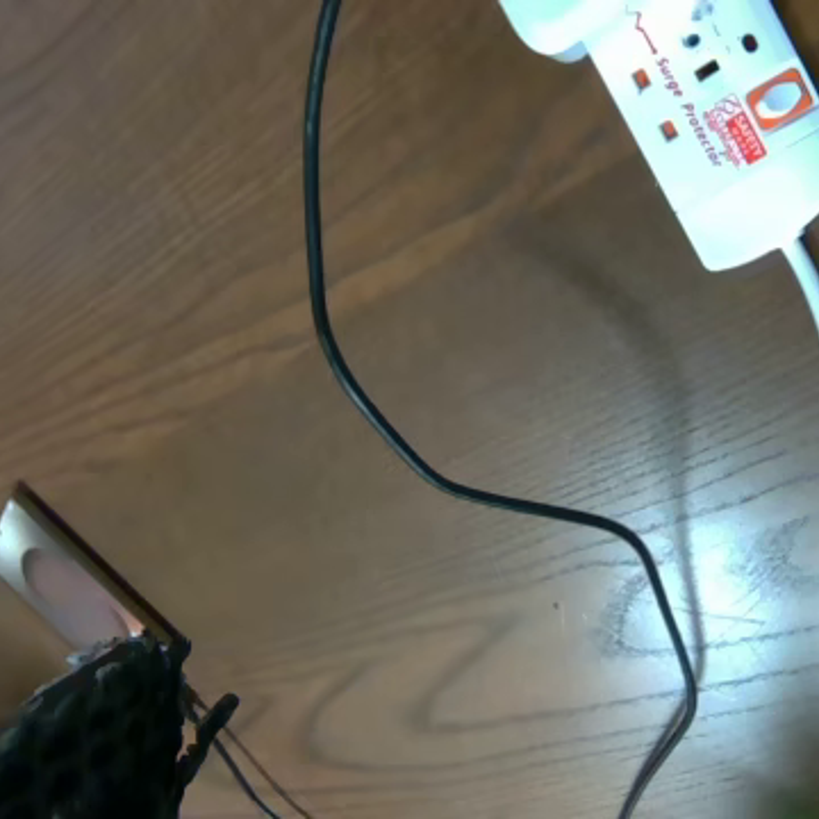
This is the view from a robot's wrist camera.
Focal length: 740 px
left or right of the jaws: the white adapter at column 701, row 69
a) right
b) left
a
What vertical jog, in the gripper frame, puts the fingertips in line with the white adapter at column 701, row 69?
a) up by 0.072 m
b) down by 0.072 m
a
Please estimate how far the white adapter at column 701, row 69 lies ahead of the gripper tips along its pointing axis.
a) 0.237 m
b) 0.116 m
a
